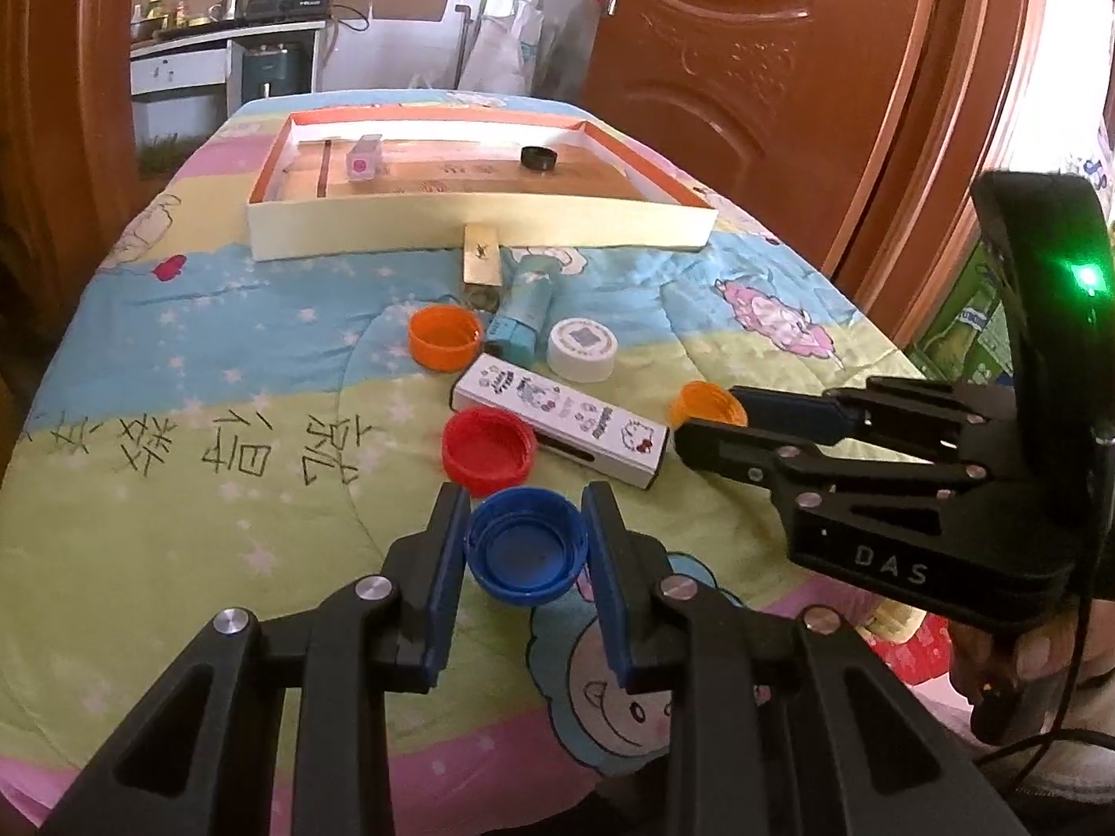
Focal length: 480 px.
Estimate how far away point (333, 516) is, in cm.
13.1
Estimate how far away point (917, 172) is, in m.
0.444
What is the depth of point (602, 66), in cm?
101.9
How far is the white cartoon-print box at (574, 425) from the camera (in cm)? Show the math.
Real size ≈ 7.6 cm
Edge pixels: (461, 378), (660, 462)
Size in pixels = sqrt((660 - 461)^2 + (462 - 378)^2) = 216 px
Distance from the camera = focal length * real size / size in pixels = 480 * 7.6 / 216 = 16.9 cm
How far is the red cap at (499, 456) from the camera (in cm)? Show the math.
Real size ≈ 3.0 cm
Edge pixels: (441, 444), (533, 463)
Size in pixels = sqrt((533 - 441)^2 + (463 - 444)^2) = 94 px
Distance from the camera = focal length * real size / size in pixels = 480 * 3.0 / 94 = 15.3 cm
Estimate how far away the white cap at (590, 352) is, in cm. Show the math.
Real size ≈ 2.9 cm
Edge pixels: (547, 343), (615, 358)
Size in pixels = sqrt((615 - 547)^2 + (358 - 343)^2) = 70 px
Distance from the camera = focal length * real size / size in pixels = 480 * 2.9 / 70 = 19.9 cm
